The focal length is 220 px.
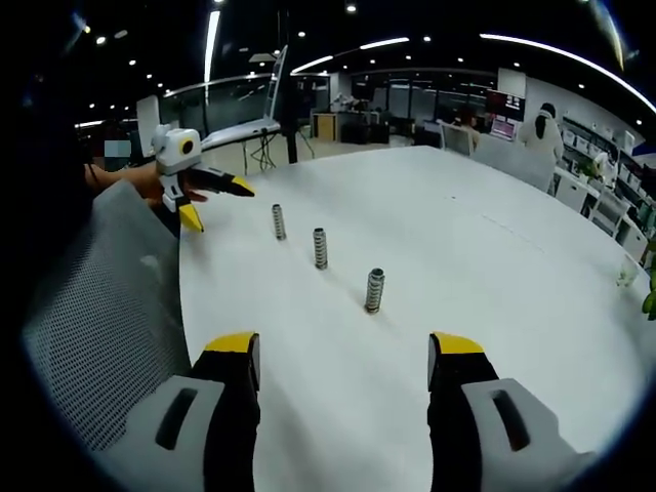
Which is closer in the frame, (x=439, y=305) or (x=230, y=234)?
(x=439, y=305)

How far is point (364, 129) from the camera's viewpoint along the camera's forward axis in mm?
4741

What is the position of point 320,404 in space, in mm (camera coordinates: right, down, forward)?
(-14, 138, 149)

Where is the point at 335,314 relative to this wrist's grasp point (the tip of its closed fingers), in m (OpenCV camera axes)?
(-0.004, 0.017, 0.106)

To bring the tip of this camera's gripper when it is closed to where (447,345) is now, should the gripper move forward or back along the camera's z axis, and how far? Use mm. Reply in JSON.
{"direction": "back", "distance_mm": 41}

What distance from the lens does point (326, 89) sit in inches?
197.51

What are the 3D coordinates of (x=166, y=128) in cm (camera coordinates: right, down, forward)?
(-28.2, -19.1, 24.0)

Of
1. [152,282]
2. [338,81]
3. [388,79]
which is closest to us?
[152,282]

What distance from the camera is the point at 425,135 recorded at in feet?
13.603

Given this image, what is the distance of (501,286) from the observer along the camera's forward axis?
0.247 metres

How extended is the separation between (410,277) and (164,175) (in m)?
0.405

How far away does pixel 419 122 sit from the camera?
169.01 inches

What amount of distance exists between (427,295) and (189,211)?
0.334 meters

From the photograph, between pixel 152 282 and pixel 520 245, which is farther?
pixel 520 245

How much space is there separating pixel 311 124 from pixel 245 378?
587.9cm

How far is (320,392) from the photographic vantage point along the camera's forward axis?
159 millimetres

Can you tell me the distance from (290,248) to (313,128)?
558.4cm

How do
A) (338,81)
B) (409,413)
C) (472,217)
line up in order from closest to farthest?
1. (409,413)
2. (472,217)
3. (338,81)

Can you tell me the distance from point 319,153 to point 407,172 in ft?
12.472

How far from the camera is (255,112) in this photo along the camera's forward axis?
4.304m

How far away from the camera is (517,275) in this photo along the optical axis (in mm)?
261

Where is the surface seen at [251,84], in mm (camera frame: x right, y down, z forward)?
(-2066, -3882, 3980)

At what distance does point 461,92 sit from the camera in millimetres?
3270

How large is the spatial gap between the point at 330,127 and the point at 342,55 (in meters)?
2.405

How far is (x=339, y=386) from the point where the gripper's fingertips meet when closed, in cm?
7.6

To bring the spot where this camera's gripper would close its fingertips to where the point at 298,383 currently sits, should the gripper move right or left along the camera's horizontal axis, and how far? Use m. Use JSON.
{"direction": "left", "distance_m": 0.038}

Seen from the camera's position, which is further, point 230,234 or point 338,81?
point 338,81
